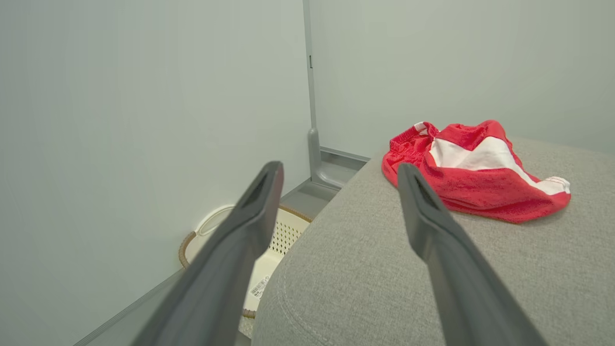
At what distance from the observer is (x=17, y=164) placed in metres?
0.392

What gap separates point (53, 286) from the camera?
0.468 metres

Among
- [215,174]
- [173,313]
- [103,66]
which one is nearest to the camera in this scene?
[173,313]

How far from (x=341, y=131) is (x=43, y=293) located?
875mm

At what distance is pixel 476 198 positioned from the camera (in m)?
0.297

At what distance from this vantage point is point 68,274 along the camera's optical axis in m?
0.480

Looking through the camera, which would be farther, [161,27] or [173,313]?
[161,27]

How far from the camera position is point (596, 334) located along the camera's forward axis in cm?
19.8

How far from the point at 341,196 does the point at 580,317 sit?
0.922 feet

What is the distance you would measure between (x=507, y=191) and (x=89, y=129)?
22.41 inches

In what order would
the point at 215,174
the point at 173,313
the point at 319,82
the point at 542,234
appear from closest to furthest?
the point at 173,313
the point at 542,234
the point at 215,174
the point at 319,82

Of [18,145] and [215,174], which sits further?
[215,174]

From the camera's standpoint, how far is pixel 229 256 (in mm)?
72

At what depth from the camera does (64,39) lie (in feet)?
1.267

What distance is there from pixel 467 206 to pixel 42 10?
57.7 centimetres

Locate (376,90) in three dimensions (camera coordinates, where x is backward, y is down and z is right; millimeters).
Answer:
(-908, -273, 229)

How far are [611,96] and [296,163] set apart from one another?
2.679ft

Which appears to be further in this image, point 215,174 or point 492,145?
point 215,174

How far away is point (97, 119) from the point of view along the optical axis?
0.447 m

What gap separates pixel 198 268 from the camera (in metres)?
0.068

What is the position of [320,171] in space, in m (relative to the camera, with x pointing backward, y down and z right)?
(-0.940, -0.005, 0.047)

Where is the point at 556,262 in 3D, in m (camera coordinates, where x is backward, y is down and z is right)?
(-0.250, 0.086, 0.238)

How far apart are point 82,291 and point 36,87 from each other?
338 millimetres
